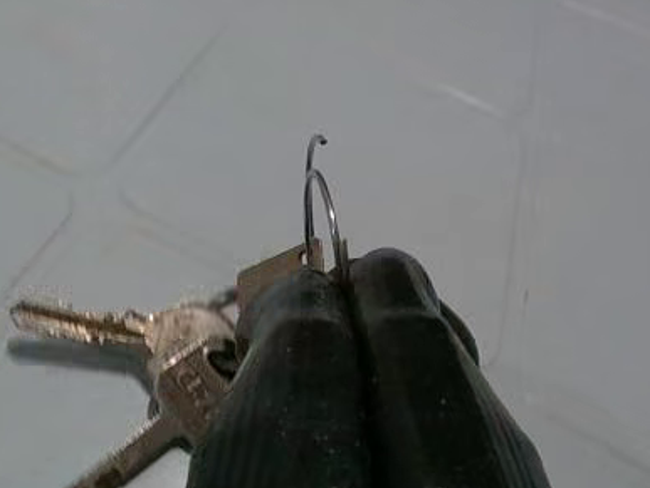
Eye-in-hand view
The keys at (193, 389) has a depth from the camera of 11.9 centimeters.
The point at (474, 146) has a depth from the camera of 20.9 centimeters.
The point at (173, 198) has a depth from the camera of 16.6 centimeters.
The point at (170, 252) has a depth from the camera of 15.3 centimeters.
